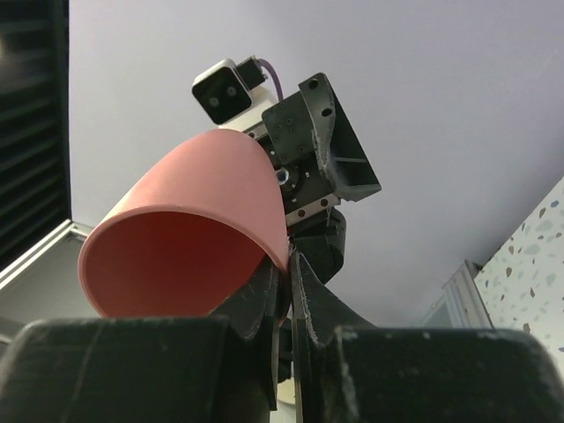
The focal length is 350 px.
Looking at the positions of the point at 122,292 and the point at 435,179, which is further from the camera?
the point at 435,179

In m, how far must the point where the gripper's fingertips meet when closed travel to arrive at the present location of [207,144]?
0.06

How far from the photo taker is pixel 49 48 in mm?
2188

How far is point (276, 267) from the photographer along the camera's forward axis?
0.12 m

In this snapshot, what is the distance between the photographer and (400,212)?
72.5 centimetres

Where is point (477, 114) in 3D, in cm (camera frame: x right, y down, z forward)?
(32.6, -17.8, 59.4)

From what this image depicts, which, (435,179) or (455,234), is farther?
(455,234)

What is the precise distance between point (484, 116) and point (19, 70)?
100.14 inches

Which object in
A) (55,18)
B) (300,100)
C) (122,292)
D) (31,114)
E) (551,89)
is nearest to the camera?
(122,292)

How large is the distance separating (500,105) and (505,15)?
13.6 centimetres

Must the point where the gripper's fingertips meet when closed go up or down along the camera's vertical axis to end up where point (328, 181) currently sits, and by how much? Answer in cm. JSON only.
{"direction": "up", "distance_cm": 3.7}

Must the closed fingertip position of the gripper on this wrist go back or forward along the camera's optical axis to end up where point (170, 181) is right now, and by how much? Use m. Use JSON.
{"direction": "back", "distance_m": 0.024}

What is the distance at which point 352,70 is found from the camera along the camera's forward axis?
58.6 cm

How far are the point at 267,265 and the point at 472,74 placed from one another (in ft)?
1.95

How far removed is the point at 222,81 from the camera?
0.29 metres

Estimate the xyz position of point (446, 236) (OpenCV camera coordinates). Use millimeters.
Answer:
(337, 42, 739)

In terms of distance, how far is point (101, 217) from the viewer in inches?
33.75

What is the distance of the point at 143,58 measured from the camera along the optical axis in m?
0.63

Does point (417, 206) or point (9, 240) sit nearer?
point (417, 206)

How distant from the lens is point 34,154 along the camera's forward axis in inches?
93.93

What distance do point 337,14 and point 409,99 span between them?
0.18 m

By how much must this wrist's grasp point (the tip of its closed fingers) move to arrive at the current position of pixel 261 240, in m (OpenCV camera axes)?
(-0.008, -0.010, -0.033)

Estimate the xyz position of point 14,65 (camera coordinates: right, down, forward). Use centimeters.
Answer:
(-161.7, -89.1, 202.1)

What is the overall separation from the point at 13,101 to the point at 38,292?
1.34 metres

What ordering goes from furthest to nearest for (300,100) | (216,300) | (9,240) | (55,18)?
(9,240) > (55,18) > (300,100) > (216,300)

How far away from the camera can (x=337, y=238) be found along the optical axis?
385mm

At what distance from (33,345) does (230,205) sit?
0.291 ft
